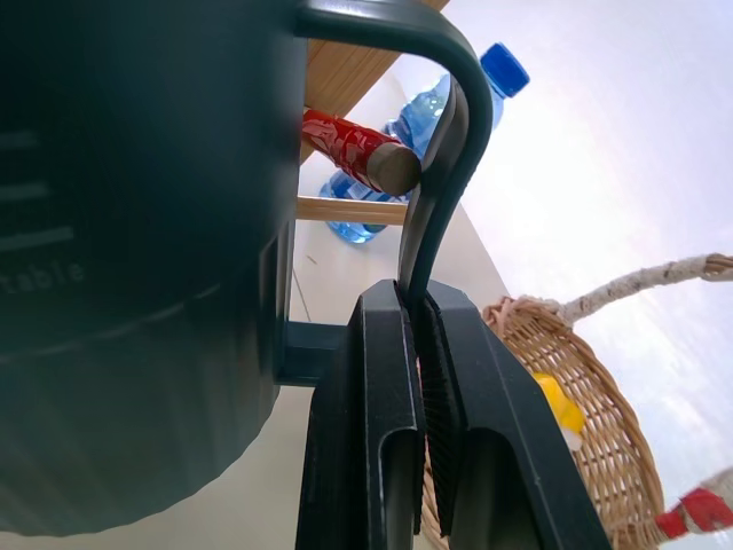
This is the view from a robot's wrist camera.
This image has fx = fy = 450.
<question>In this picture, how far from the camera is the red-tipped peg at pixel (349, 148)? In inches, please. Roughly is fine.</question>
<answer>roughly 3 in</answer>
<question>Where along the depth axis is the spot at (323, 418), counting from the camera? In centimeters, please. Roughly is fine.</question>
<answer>roughly 6 cm</answer>
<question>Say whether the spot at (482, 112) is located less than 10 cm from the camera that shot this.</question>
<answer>yes</answer>
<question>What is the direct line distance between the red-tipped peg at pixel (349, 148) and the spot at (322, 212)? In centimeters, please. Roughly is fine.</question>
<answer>roughly 9 cm</answer>
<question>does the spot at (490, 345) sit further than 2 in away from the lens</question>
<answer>yes</answer>
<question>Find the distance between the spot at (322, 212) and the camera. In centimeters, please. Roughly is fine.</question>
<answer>roughly 17 cm</answer>
